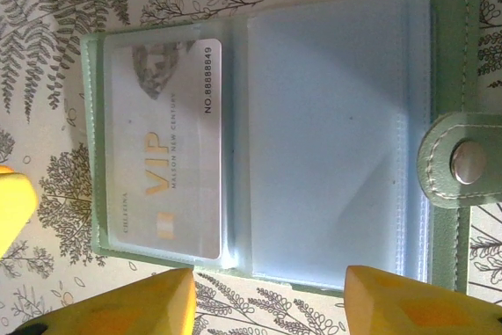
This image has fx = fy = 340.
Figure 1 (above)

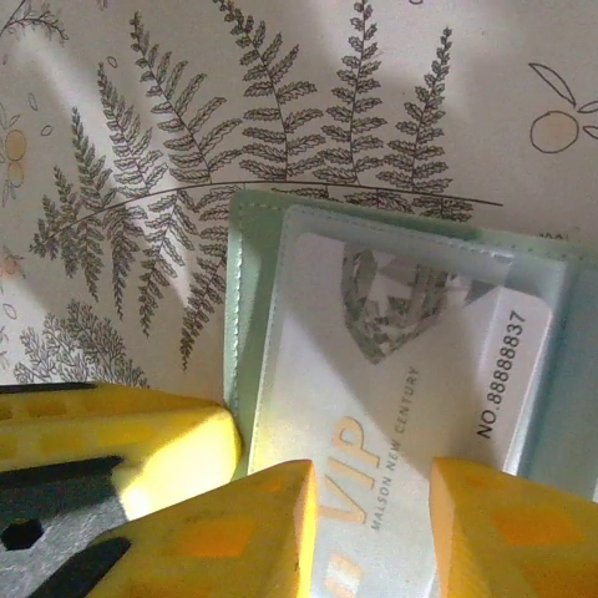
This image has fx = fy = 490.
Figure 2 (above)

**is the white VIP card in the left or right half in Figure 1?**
Left.

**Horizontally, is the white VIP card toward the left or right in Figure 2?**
Right.

